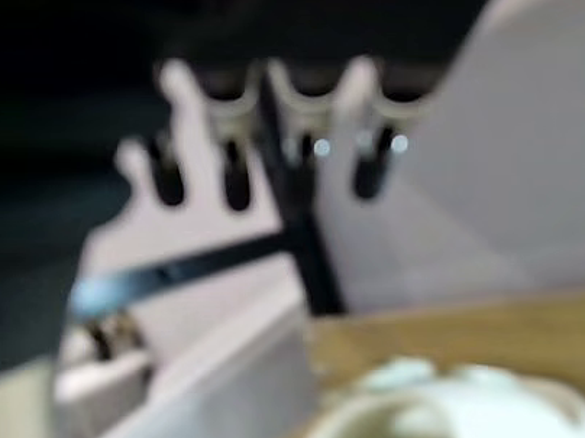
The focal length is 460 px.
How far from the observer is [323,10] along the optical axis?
70 millimetres

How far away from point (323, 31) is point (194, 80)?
6.1 cm

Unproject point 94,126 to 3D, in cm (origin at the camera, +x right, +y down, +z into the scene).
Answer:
(-2.5, -1.1, 5.9)

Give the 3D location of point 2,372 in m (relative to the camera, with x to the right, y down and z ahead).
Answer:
(-0.049, 0.026, 0.074)

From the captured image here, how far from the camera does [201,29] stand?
0.064 meters

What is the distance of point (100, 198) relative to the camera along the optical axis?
0.207 feet

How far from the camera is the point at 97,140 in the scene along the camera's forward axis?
2.35 inches

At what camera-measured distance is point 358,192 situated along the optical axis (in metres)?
0.167

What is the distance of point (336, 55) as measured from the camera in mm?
78

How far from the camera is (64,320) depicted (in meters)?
0.077

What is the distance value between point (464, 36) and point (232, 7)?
4.0 centimetres

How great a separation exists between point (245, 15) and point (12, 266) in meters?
0.048

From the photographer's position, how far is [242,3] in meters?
0.065

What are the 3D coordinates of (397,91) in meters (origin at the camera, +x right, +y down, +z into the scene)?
(0.026, -0.031, 0.121)

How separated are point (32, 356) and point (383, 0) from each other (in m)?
0.080

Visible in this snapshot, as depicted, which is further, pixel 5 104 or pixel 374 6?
pixel 374 6

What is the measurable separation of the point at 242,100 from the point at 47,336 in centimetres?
8.7

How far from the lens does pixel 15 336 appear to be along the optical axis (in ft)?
0.232
